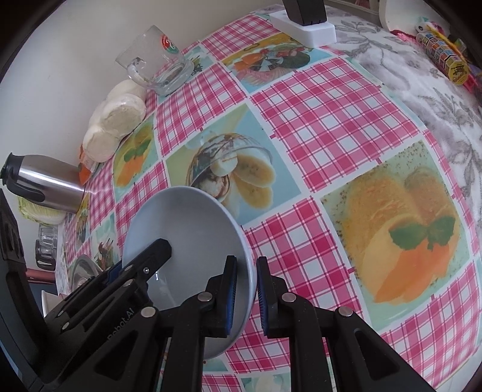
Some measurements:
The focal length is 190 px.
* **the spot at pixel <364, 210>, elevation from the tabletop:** 0.0 centimetres
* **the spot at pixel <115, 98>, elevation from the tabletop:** 6.3 centimetres
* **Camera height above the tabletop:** 13.3 centimetres
